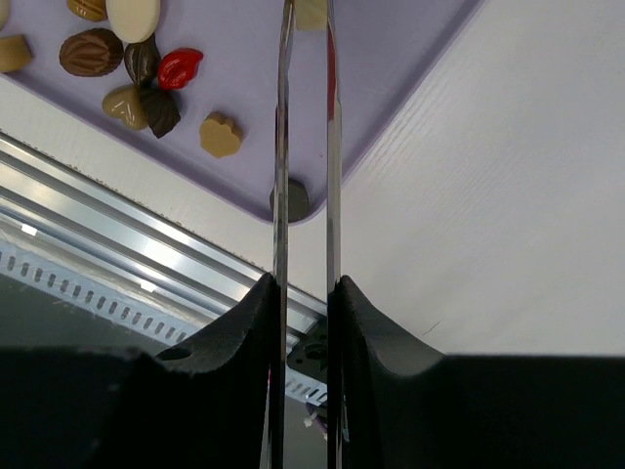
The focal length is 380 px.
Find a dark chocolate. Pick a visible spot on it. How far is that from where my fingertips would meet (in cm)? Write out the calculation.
Where the fingertips would meet: at (306, 280), depth ≈ 14.9 cm
Dark chocolate: at (142, 56), depth ≈ 22.0 cm
Ahead = object depth - fingertip depth = 22.0 - 14.9 = 7.1 cm
Right of the fingertips ≈ -9.7 cm
Down from the fingertips ≈ -12.1 cm
Total distance = √(ahead² + right² + down²) = √(7.1² + (-9.7)² + (-12.1)²) = 17.1 cm
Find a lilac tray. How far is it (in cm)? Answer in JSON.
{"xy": [392, 39], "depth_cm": 22.3}
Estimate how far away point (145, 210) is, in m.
0.293
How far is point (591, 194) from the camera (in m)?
0.278
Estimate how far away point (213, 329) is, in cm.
9.1
